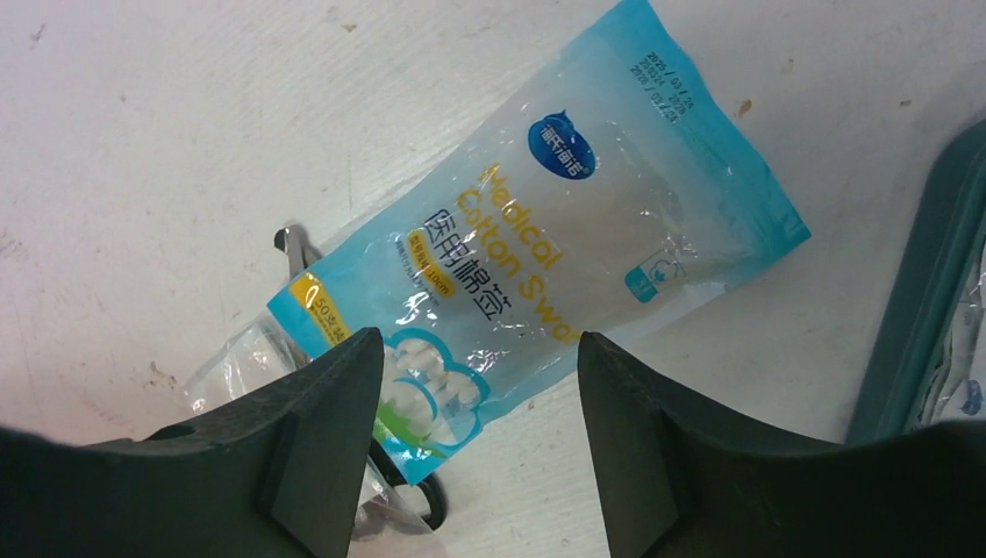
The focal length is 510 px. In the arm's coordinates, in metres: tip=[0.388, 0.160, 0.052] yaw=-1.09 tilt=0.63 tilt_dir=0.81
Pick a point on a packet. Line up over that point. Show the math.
Packet: pixel (604, 209)
Going straight down, the gripper lands at: (494, 315)
Offset right in the picture ≈ 0.033 m
Offset up in the picture ≈ 0.036 m
Picture right, in the arm's axes = (cos(yaw), sin(yaw)) = (cos(-1.09), sin(-1.09)) = (0.462, -0.887)
Picture up, in the arm's axes = (-sin(yaw), cos(yaw)) = (0.887, 0.462)
Move = offset right × picture right + offset up × picture up = 0.033 × (0.462, -0.887) + 0.036 × (0.887, 0.462) = (0.047, -0.013) m
Target = tip + move = (0.388, 0.160) + (0.047, -0.013) = (0.435, 0.147) m
Distance to move = √(0.047² + (-0.013)²) = 0.049 m
Lined up already (within 0.02 m)? 0.049 ≥ 0.02, so no
